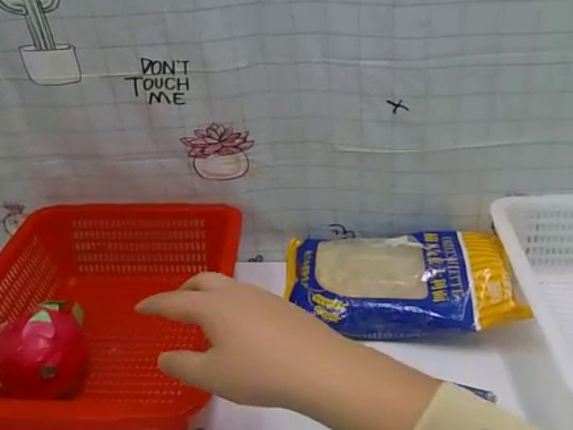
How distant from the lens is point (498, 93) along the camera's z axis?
689mm

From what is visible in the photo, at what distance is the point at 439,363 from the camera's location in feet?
2.27

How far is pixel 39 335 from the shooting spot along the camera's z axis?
1.927 feet

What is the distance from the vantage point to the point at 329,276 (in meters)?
0.75

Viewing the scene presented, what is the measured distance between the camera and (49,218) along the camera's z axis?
2.573ft

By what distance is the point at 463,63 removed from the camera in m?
0.67

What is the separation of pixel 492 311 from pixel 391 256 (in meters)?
0.13

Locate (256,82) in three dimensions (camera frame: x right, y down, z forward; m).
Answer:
(-0.033, -0.162, 0.702)

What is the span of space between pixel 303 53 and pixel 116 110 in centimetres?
21.8

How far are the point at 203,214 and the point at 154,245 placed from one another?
8.1cm

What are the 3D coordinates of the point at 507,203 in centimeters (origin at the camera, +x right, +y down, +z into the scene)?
(25.8, -1.5, 77.8)

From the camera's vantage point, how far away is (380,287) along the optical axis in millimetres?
737

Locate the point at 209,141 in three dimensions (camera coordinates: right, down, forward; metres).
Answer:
(-0.090, -0.095, 0.734)

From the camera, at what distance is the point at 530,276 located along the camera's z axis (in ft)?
2.18

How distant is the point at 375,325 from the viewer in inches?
27.74
